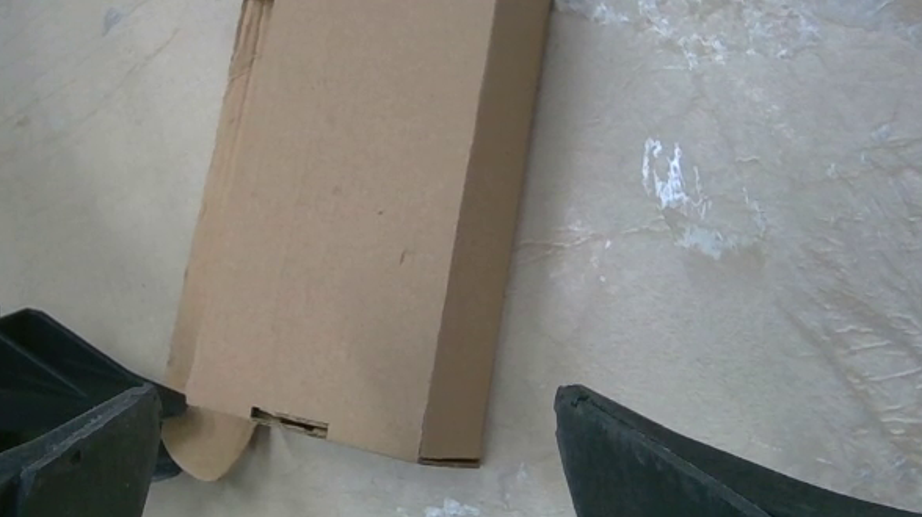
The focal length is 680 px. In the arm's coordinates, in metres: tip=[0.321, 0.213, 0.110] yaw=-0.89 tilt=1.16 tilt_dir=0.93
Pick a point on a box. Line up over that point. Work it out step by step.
Box: pixel (333, 343)
Going straight down, the gripper lands at: (502, 458)
Error right in the image: about -0.033 m
Error up in the image: about 0.033 m
Image right, in the arm's axes = (cos(yaw), sin(yaw)) = (cos(-0.89), sin(-0.89)) = (0.629, -0.777)
Image up, in the arm's axes = (-sin(yaw), cos(yaw)) = (0.777, 0.629)
Move = error right * image right + error up * image up = -0.033 * (0.629, -0.777) + 0.033 * (0.777, 0.629) = (0.005, 0.046) m
New position = tip + move = (0.321, 0.213) + (0.005, 0.046) = (0.326, 0.259) m
Length of the move = sqrt(0.005^2 + 0.046^2) = 0.046 m
Lined up already (within 0.02 m)? 0.046 >= 0.02, so no
